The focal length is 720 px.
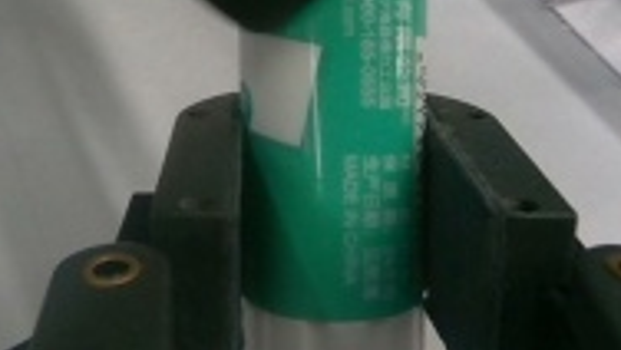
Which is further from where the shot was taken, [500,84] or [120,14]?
[500,84]

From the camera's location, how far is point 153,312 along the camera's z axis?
2.53 inches

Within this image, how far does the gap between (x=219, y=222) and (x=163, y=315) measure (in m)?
0.012

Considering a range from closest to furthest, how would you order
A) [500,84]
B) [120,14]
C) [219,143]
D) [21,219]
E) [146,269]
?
1. [146,269]
2. [219,143]
3. [21,219]
4. [120,14]
5. [500,84]

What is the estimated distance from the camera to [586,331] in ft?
0.232

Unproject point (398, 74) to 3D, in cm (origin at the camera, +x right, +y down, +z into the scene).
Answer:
(1.1, -1.3, 9.1)

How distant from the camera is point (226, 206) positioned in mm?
75

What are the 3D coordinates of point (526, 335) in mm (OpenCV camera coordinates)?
(23, 17, 80)

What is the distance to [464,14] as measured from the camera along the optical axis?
0.260 metres

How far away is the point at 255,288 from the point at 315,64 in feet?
0.101

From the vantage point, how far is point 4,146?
0.586 ft

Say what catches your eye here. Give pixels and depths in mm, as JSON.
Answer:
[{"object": "glue stick", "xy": [328, 199], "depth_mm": 90}]

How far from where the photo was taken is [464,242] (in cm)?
8.5

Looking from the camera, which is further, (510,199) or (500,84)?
(500,84)

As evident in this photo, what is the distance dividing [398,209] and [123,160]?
0.110 metres

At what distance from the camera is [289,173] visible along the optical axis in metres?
0.091

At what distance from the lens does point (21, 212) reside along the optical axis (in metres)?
0.169

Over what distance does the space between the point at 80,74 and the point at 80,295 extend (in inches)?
5.73
